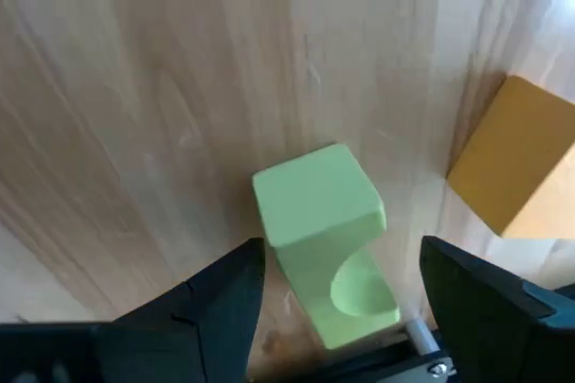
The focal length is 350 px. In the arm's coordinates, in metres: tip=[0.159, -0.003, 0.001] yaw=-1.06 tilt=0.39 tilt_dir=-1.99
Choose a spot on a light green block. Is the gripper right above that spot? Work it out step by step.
Light green block: at (321, 217)
Spot straight below the gripper: (336, 224)
Error right in the picture: about -0.012 m
Error up in the picture: about 0.026 m
Picture right, in the arm's axes = (cos(yaw), sin(yaw)) = (cos(-1.06), sin(-1.06)) = (0.489, -0.872)
Picture up, in the arm's axes = (-sin(yaw), cos(yaw)) = (0.872, 0.489)
Move = error right * picture right + error up * picture up = -0.012 * (0.489, -0.872) + 0.026 * (0.872, 0.489) = (0.017, 0.023) m
Target = tip + move = (0.159, -0.003) + (0.017, 0.023) = (0.176, 0.020) m
Length of the move = sqrt(0.017^2 + 0.023^2) = 0.029 m
Lined up (within 0.02 m)? 0.029 >= 0.02, so no
